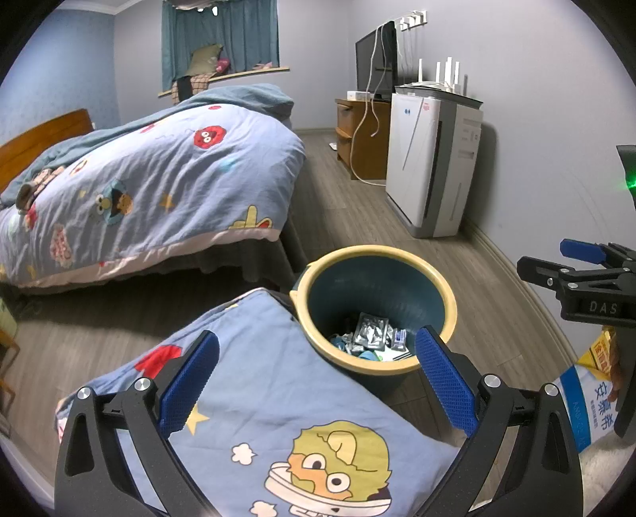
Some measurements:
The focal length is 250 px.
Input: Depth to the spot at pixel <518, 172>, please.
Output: The spot at pixel <518, 172> sits about 594 millimetres away.
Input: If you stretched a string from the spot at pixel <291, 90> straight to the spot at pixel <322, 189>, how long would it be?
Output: I get 1900 millimetres.
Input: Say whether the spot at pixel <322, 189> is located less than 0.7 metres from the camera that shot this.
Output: no
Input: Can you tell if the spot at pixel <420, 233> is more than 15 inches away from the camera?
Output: yes
